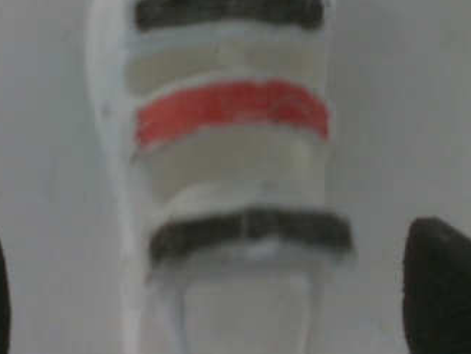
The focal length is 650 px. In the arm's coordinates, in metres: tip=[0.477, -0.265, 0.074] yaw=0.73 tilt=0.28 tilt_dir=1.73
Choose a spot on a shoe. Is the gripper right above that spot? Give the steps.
Shoe: at (223, 120)
Where the gripper would land: (201, 239)
Error right in the picture ≈ 0.007 m
Error up in the picture ≈ 0.023 m
Picture right, in the arm's axes = (cos(yaw), sin(yaw)) = (cos(0.73), sin(0.73)) = (0.745, 0.667)
Picture up, in the arm's axes = (-sin(yaw), cos(yaw)) = (-0.667, 0.745)
Move = error right × picture right + error up × picture up = 0.007 × (0.745, 0.667) + 0.023 × (-0.667, 0.745) = (-0.010, 0.022) m
Goal = tip + move = (0.477, -0.265) + (-0.010, 0.022) = (0.467, -0.243) m
Distance to move = √((-0.010)² + 0.022²) = 0.024 m
Lined up (within 0.02 m)? 0.024 ≥ 0.02, so no
